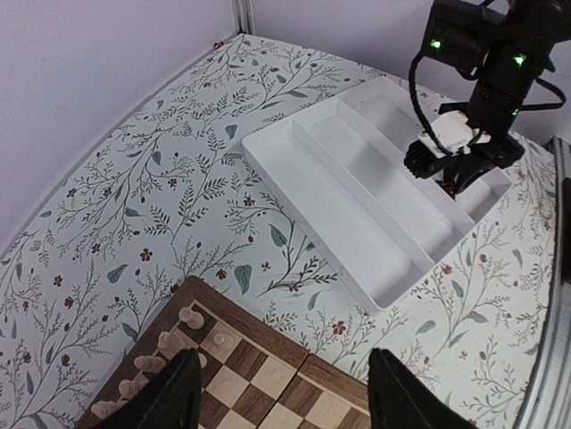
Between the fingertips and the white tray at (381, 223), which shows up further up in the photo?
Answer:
In the photo, the white tray at (381, 223) appears further up.
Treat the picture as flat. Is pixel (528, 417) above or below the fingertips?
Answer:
In the picture, pixel (528, 417) is below the fingertips.
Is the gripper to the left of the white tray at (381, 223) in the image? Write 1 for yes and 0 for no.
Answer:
1
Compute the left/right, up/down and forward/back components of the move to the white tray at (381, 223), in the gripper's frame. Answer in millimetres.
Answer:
Move the gripper 112 mm right, 72 mm down and 237 mm forward.
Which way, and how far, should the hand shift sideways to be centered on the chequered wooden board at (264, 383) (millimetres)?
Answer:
Approximately 17 mm left.
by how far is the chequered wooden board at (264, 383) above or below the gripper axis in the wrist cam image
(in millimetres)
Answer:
Nudge it 155 mm down.
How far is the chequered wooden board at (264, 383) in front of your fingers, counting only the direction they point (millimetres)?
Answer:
It's 89 mm.
